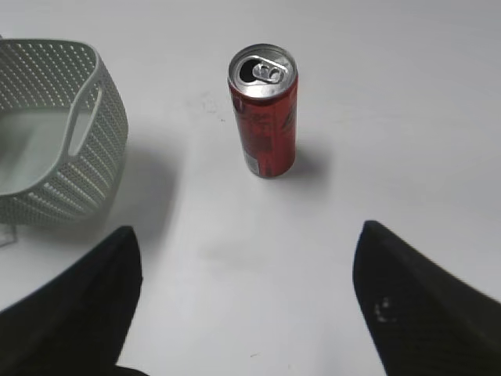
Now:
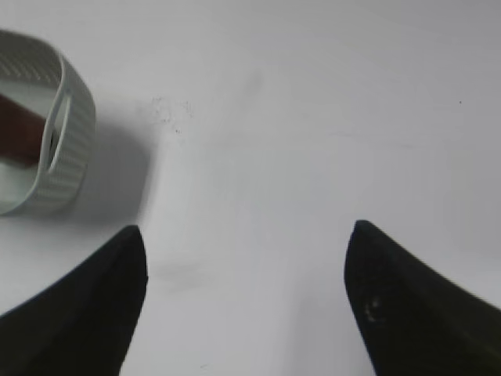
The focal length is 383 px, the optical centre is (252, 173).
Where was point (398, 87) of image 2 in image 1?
[449, 66]
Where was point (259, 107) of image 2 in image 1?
[304, 92]
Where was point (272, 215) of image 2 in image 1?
[322, 192]
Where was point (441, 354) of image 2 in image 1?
on the gripper
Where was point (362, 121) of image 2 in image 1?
[413, 99]
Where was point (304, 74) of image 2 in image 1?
[348, 60]
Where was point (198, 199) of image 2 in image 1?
[244, 179]
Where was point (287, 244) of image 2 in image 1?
[341, 221]
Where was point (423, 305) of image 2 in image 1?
on the gripper
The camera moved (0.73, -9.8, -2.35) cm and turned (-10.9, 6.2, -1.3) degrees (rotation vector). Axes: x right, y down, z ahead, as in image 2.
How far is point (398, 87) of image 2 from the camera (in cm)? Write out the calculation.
In image 1: (449, 66)
Lens distortion: small
With the camera's turn undone = (449, 66) rotated by (10.9, -6.2, 1.3) degrees = (414, -6)
Parallax in y = -6 - 87 = -93 px
Pixels from centre = -6 - 173 = -179 px
Depth = (focal length × move down - pixels from centre × move ahead) / parallax = (383 × (-9.8) - (-179) × (-2.35)) / (-93) = (-3753.4 - 420.65) / (-93) = -4174.05 / (-93) = 44.9 cm
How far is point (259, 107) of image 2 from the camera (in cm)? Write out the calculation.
In image 1: (304, 92)
Lens distortion: small
With the camera's turn undone = (304, 92) rotated by (10.9, -6.2, 1.3) degrees = (267, 14)
Parallax in y = 14 - 107 = -93 px
Pixels from centre = 14 - 173 = -159 px
Depth = (focal length × move down - pixels from centre × move ahead) / parallax = (383 × (-9.8) - (-159) × (-2.35)) / (-93) = (-3753.4 - 373.65) / (-93) = -4127.05 / (-93) = 44.4 cm
